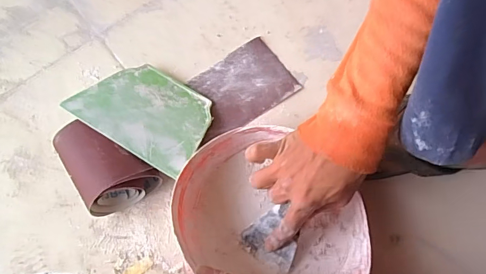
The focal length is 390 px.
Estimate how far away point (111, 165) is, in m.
0.44
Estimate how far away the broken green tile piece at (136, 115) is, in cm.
49.8
